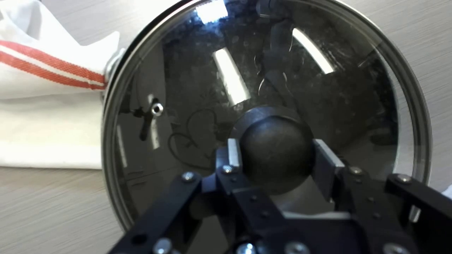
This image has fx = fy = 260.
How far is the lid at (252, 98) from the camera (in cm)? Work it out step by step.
True size ≈ 23.0 cm
Opposite edges: (104, 122), (412, 73)
Size in pixels = √((412 − 104)² + (122 − 73)²) = 312 px
Distance from the camera = focal length × true size ÷ size in pixels = 260 × 23.0 ÷ 312 = 19.2 cm
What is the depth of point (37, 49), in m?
0.236
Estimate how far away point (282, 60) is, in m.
0.186
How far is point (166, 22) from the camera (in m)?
0.185
